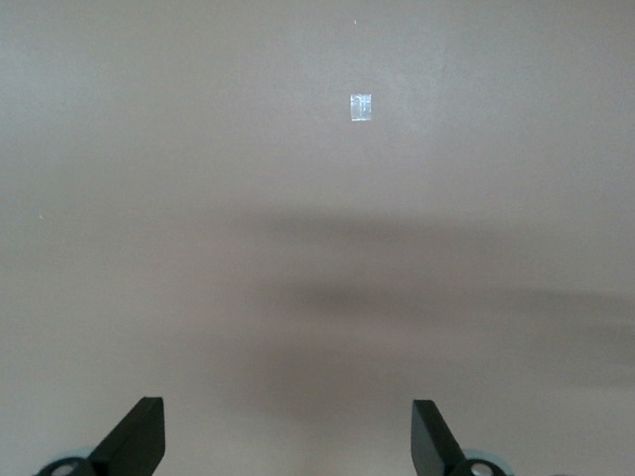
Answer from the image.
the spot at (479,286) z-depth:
527 millimetres.
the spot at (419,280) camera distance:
538 millimetres.
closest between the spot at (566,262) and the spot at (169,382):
The spot at (566,262).
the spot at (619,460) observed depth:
550 millimetres.
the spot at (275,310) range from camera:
579 millimetres.
